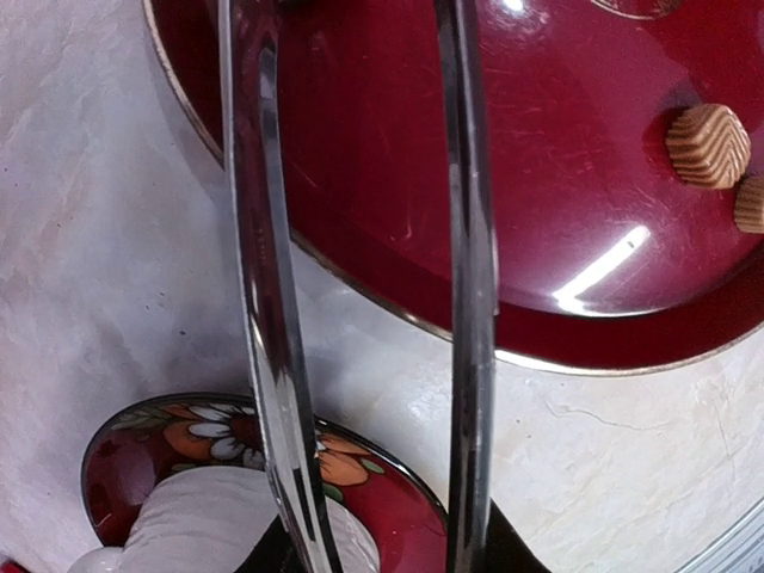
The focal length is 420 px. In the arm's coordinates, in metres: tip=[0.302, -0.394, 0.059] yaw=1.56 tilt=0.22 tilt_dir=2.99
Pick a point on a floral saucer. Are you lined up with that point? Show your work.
Floral saucer: at (162, 436)
Where the gripper would land: (382, 401)
Offset right in the image ≈ -0.080 m
Offset up in the image ≈ -0.011 m
Image right, in the arm's axes = (cos(yaw), sin(yaw)) = (cos(1.56), sin(1.56)) = (0.011, 1.000)
Image up, in the arm's axes = (-sin(yaw), cos(yaw)) = (-1.000, 0.011)
Move = offset right × image right + offset up × image up = -0.080 × (0.011, 1.000) + (-0.011) × (-1.000, 0.011) = (0.010, -0.080) m
New position = tip + move = (0.302, -0.394) + (0.010, -0.080) = (0.312, -0.474) m
Length of the move = √(0.010² + (-0.080)²) = 0.081 m
Lined up (within 0.02 m)? 0.081 ≥ 0.02, so no
